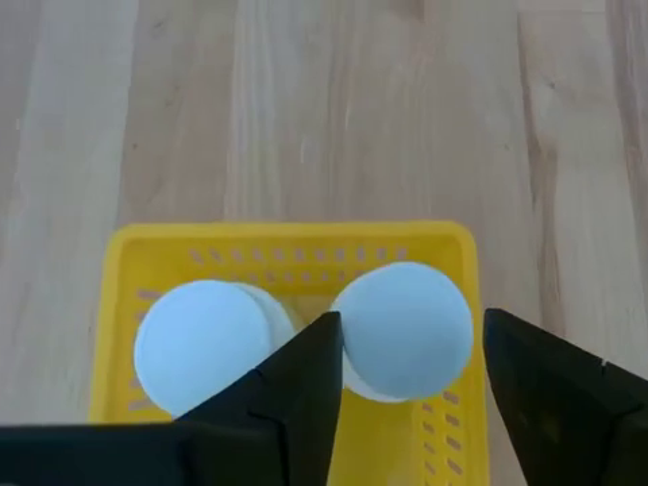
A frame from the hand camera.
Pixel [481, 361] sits 5.1 in from the camera.
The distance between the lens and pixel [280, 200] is 7.9 in.
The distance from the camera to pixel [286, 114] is 8.2 in.
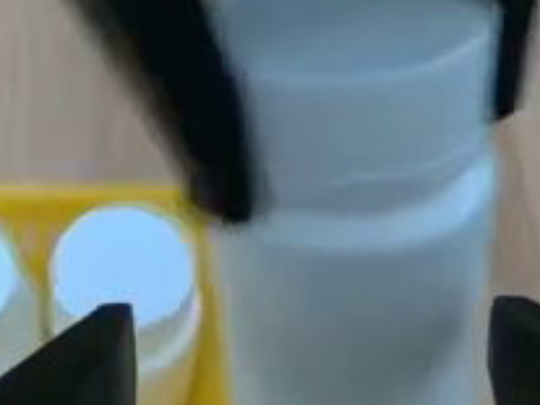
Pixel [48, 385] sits 3.2 in from the camera.
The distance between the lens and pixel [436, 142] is 3.8 in.
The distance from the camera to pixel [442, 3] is 4.1 in.
